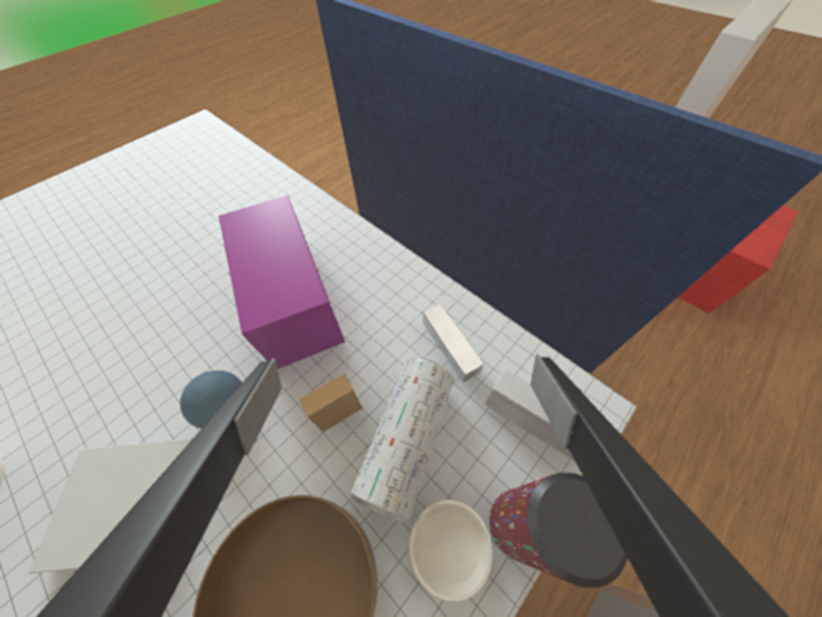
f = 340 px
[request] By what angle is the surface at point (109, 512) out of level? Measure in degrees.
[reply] Around 0°.
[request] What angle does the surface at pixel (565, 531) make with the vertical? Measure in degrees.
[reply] Around 90°.
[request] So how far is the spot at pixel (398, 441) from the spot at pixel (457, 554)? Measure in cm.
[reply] Around 10 cm.
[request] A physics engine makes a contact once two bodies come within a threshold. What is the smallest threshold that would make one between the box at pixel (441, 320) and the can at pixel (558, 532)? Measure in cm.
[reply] Around 11 cm.
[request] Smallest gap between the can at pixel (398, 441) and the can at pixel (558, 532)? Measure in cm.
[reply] Around 6 cm.
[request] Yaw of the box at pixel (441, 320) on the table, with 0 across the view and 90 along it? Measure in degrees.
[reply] Around 61°.
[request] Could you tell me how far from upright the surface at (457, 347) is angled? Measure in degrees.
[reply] Around 89°.
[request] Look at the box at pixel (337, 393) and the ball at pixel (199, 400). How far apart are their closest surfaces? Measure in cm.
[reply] Around 7 cm.
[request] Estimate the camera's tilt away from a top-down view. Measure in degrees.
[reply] Around 32°.
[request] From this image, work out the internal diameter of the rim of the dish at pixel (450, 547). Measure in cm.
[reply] Around 6 cm.
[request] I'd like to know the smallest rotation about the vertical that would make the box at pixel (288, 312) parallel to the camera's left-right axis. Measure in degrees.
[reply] Around 66°.
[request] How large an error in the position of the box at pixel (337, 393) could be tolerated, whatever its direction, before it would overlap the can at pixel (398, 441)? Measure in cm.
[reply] Around 3 cm.
